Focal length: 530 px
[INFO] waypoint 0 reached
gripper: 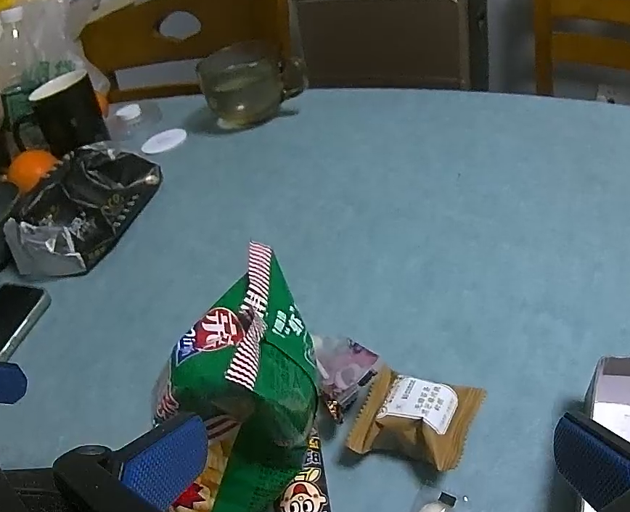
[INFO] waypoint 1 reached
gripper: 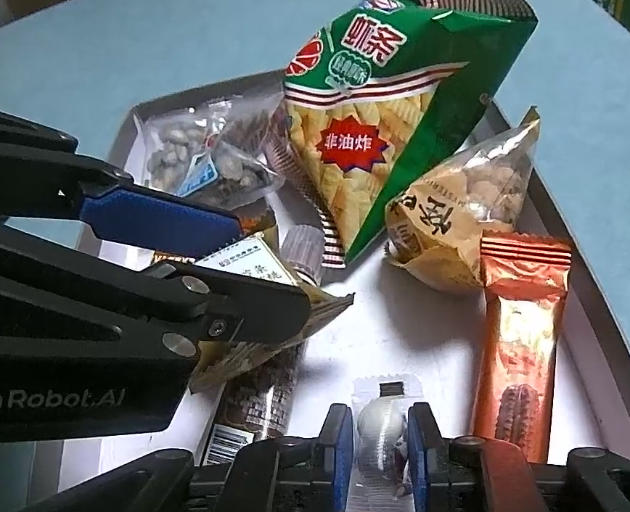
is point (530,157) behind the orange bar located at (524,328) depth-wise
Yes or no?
yes
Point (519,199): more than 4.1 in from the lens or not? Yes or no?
yes
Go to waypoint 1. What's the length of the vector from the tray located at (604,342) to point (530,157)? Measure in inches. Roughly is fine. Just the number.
3
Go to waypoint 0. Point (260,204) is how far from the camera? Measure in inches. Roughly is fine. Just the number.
21
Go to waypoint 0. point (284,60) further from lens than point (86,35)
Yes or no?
no
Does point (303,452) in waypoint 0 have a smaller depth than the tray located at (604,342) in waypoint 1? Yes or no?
no
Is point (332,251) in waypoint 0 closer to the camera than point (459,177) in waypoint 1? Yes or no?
no
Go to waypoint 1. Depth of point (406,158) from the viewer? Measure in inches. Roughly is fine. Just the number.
9
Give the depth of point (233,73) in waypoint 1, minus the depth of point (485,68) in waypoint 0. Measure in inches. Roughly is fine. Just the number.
-41
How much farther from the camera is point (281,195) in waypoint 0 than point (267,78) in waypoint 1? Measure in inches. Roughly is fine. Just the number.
8
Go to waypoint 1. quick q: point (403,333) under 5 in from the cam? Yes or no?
no
